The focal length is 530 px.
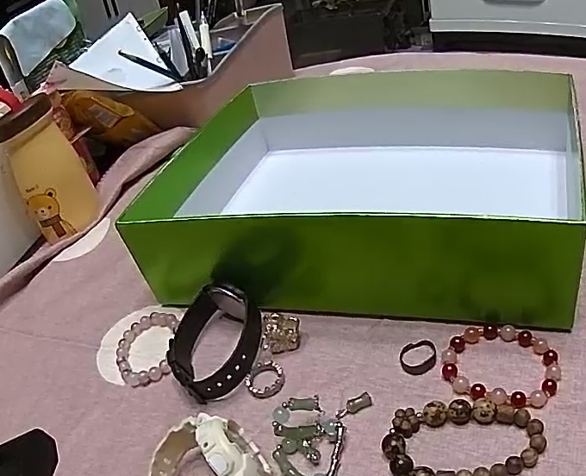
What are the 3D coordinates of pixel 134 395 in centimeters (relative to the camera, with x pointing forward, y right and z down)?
(31.3, -10.3, 9.1)

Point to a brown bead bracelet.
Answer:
(468, 445)

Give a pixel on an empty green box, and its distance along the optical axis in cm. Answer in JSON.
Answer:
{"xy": [356, 263], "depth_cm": 28.1}

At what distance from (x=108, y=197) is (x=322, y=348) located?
0.33m

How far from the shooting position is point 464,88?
15.74 inches

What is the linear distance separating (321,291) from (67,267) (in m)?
0.27

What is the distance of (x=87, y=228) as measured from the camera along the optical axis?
508 mm

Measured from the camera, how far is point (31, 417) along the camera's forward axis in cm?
32.6

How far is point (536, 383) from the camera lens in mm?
238

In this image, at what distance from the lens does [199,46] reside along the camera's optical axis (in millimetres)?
599

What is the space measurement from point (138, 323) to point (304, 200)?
16.0 cm

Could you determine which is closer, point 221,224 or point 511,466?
point 511,466

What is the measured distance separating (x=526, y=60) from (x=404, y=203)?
331 millimetres

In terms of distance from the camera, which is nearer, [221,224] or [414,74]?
[221,224]

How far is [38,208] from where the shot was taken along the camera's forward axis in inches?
19.09

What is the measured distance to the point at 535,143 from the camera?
401 millimetres

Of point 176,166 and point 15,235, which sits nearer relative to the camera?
point 176,166

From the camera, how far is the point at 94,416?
1.013 feet

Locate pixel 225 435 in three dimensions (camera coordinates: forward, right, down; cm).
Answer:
(22.1, -3.2, 8.4)

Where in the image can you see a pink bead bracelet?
[137, 345]

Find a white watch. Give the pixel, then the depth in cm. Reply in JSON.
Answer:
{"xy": [221, 464], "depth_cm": 21.1}

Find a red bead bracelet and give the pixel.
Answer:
(501, 366)

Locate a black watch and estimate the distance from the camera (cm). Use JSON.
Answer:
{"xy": [214, 340], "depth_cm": 33.0}
